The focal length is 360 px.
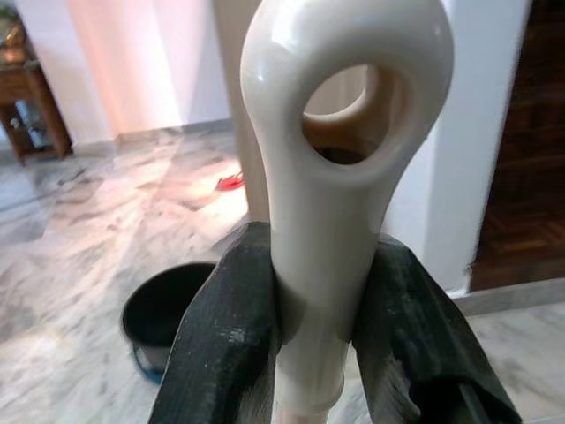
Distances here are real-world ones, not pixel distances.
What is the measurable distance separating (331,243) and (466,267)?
99.7 cm

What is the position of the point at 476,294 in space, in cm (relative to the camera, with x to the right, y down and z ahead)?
(51.8, 22.3, 96.7)

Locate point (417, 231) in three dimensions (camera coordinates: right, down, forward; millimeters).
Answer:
(341, 51, 923)

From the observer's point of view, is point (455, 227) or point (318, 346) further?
point (455, 227)

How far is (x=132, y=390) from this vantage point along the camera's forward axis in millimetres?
919

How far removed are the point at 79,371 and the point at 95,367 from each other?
4.4 cm

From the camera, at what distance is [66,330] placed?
1.14 metres

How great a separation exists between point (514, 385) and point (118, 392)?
38.08 inches

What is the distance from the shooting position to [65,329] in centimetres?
114.2

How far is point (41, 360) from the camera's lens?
1046 mm

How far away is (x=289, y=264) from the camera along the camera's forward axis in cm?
6.8

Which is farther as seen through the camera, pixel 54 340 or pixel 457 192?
pixel 54 340

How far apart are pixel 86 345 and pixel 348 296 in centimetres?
123.4

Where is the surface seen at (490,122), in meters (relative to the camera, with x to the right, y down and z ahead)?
(0.446, -0.194, 0.775)

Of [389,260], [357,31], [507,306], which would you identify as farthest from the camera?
[507,306]

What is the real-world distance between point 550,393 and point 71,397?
3.808 ft

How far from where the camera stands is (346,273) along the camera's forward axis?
0.219 ft

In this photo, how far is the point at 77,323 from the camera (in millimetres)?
1160

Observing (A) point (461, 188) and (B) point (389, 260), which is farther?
(A) point (461, 188)

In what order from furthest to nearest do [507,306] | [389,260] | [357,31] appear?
[507,306]
[389,260]
[357,31]

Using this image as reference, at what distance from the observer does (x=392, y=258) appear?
0.249 ft

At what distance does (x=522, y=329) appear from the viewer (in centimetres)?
96.1
